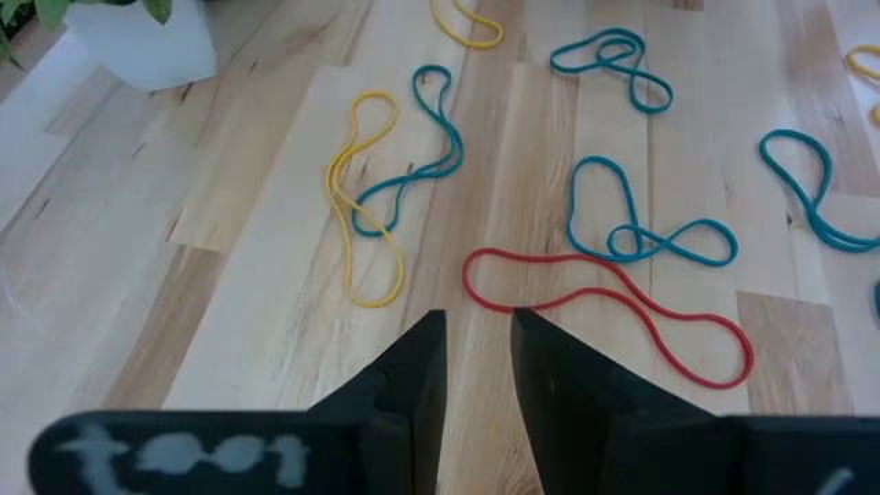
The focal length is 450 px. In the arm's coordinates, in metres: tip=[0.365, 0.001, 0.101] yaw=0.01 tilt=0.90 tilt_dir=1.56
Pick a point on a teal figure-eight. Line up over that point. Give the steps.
Teal figure-eight: at (646, 238)
Going straight down, the gripper lands at: (462, 418)
Error right in the image ≈ 0.102 m
Error up in the image ≈ 0.091 m
Image right, in the arm's axes = (cos(yaw), sin(yaw)) = (cos(0.01), sin(0.01)) = (1.000, 0.010)
Image up, in the arm's axes = (-sin(yaw), cos(yaw)) = (-0.010, 1.000)
Move = error right * image right + error up * image up = 0.102 * (1.000, 0.010) + 0.091 * (-0.010, 1.000) = (0.101, 0.092) m
Target = tip + move = (0.365, 0.001) + (0.101, 0.092) = (0.466, 0.093) m
Distance to move = sqrt(0.101^2 + 0.092^2) = 0.137 m
Already lined up (within 0.02 m)? 0.137 >= 0.02, so no
